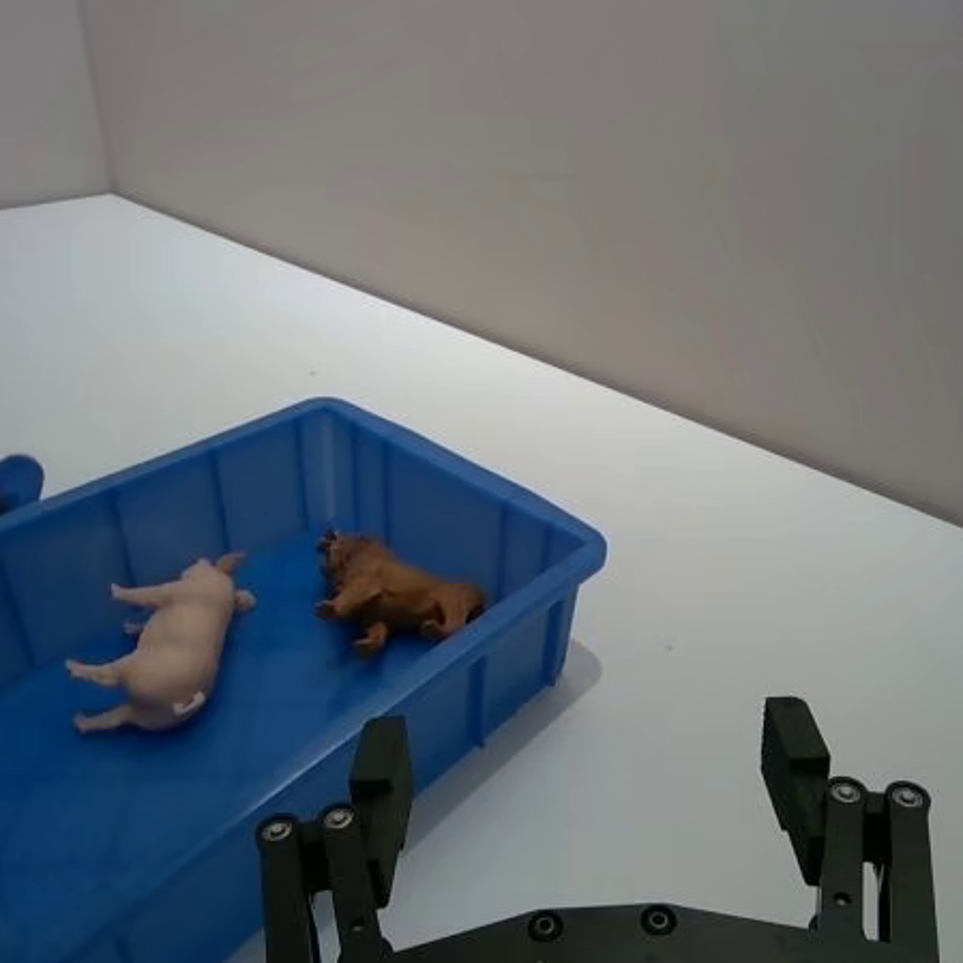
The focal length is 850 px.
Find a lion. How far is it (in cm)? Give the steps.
Position in the image: (393, 593)
Endpoints: (367, 653), (409, 562)
Apparent size = √((409 − 367)² + (653 − 562)²) = 100 px
Real size ≈ 4.6 cm
Depth = focal length × real size ÷ apparent size = 850 × 4.6 ÷ 100 = 39.1 cm
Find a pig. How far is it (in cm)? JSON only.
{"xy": [170, 644], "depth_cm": 32.8}
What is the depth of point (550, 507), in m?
0.363
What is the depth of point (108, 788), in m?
0.307
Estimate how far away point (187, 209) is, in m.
0.822
